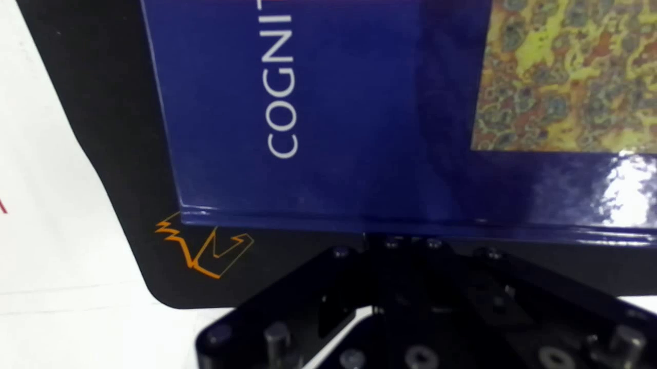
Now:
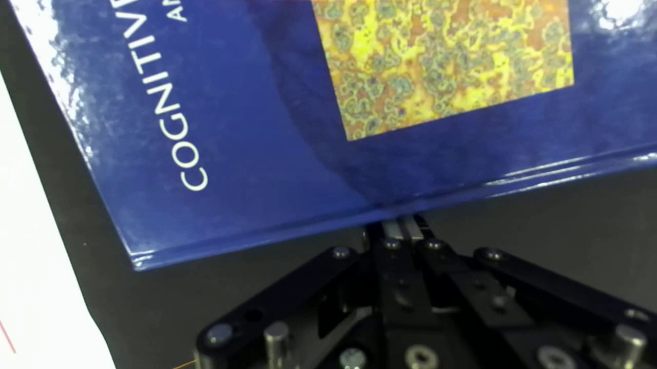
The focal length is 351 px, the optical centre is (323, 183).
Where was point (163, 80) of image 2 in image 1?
out of view
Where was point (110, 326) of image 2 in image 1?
[105, 156]
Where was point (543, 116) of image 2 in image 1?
out of view
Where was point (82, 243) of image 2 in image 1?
[56, 36]
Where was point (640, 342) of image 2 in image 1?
on the gripper
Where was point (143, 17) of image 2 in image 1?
out of view
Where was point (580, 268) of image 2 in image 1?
out of view
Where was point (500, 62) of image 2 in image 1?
out of view
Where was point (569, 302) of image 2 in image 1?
on the gripper
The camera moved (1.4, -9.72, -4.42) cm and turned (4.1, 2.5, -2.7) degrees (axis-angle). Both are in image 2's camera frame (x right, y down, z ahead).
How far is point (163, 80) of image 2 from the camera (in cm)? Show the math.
Match in image 1: out of view, so can't triangulate
Depth by eye ≈ 13.0 cm
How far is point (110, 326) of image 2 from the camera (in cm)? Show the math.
Match in image 1: (105, 156)
Lens distortion: small
With the camera's turn undone = (105, 156) rotated by (-4.1, -2.5, 2.7) degrees = (85, 170)
Parallax in y = 170 - 326 = -156 px
Pixels from centre = 170 - 183 = -13 px
Depth = (focal length · move down - pixels from centre · move ahead) / parallax = (351 · (-9.72) - (-13) · (-4.42)) / (-156) = (-3411.72 - 57.46) / (-156) = -3469.18 / (-156) = 22.2 cm
